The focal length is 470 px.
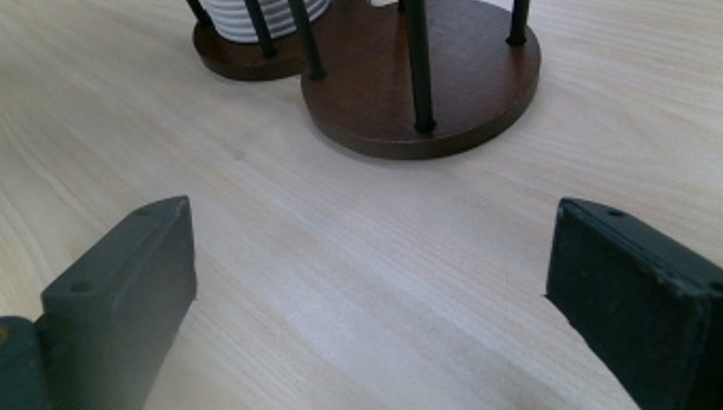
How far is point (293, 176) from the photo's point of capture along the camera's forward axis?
0.20m

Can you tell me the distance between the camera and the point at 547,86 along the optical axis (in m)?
0.20

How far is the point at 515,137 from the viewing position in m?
0.19

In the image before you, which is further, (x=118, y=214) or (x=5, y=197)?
(x=5, y=197)

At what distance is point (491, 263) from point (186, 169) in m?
0.14

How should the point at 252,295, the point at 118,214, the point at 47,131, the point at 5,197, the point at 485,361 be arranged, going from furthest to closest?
the point at 47,131 → the point at 5,197 → the point at 118,214 → the point at 252,295 → the point at 485,361

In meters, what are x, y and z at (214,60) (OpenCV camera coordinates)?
(-0.081, -0.079, 0.246)

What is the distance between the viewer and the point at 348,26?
0.24 metres

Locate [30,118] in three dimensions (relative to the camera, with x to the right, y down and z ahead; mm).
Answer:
(-201, -52, 265)

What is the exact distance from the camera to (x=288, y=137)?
212 millimetres

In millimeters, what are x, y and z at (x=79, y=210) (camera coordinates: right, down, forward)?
(-131, 3, 207)

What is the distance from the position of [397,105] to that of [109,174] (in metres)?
0.14

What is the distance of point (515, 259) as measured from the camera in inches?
6.14

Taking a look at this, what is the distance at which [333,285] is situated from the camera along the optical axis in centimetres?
16.1

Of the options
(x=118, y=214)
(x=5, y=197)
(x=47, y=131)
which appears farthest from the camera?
(x=47, y=131)

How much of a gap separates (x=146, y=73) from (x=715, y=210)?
0.925 ft

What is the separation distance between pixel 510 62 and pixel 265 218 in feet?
0.40

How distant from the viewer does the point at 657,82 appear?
0.634 ft

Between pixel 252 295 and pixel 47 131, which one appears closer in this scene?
pixel 252 295

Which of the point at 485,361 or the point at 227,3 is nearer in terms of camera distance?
the point at 485,361

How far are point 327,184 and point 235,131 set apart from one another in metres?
0.06

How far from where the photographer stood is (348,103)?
0.20 m

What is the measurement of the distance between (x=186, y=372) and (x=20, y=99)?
0.802 ft
